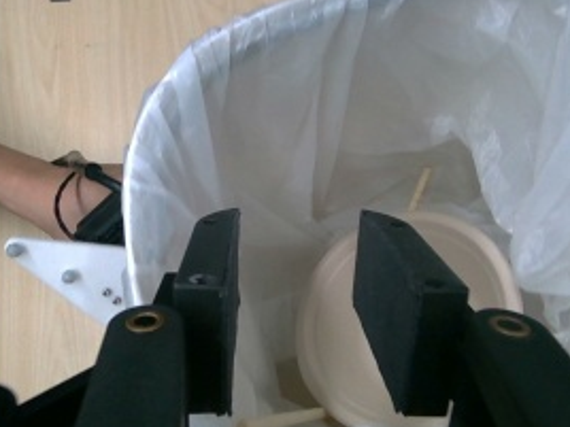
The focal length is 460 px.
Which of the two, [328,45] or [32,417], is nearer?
[32,417]

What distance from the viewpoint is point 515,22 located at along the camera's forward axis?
0.591 ft

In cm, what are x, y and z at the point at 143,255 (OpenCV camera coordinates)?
(-4.2, 1.3, 13.6)

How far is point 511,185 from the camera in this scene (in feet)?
0.725

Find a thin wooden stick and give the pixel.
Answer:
(281,419)

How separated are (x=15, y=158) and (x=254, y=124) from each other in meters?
0.225

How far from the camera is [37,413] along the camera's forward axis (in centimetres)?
6.0

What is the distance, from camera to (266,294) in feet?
1.081

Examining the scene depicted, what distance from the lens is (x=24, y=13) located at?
0.459 metres

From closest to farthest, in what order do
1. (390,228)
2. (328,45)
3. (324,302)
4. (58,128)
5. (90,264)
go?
(390,228)
(328,45)
(90,264)
(324,302)
(58,128)

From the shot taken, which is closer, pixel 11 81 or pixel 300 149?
pixel 300 149

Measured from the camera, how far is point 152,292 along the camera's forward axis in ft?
0.440

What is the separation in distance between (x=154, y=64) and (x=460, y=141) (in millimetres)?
302

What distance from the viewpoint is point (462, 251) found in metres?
0.274

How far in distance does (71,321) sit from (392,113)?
0.970 ft

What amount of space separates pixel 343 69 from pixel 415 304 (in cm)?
13.6

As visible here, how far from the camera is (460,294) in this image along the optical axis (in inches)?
2.93

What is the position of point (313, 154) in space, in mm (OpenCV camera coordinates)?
(15, -32, 249)
